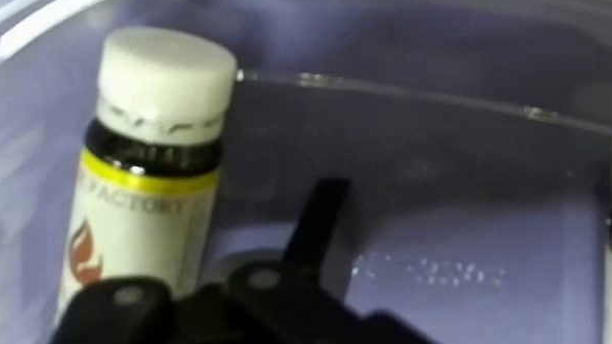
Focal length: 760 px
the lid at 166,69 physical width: 2 cm
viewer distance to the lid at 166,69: 12 cm
